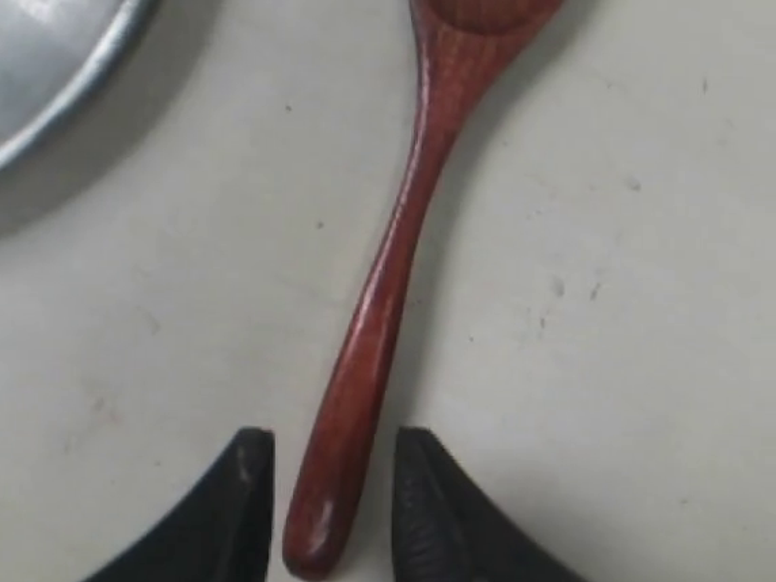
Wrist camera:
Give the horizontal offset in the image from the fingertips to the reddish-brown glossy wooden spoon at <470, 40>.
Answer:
It comes to 2.8 centimeters to the right.
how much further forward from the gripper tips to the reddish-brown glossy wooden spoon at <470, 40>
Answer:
5.0 centimeters from the fingertips.
